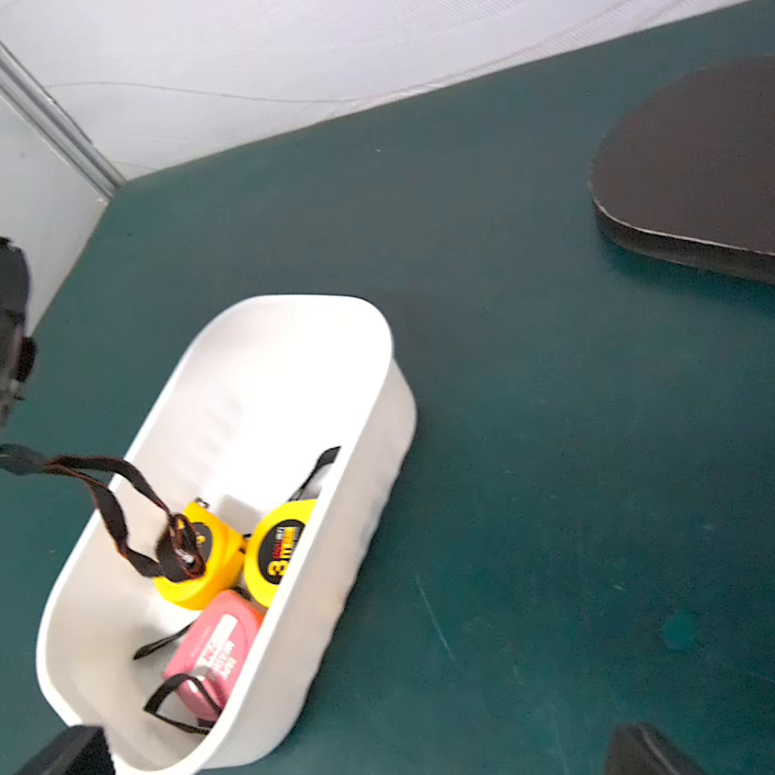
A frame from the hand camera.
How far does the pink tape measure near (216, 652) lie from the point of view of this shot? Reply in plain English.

Close to 29.0 cm.

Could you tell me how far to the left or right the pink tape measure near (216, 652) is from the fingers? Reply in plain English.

Maybe 7.2 cm to the left.

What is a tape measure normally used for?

It is used to measure lengths and distances.

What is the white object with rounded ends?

An open plastic bin

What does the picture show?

A white bin holding yellow and pink tape measures sits on a dark green surface, with a flat dark board with a rounded end nearby.

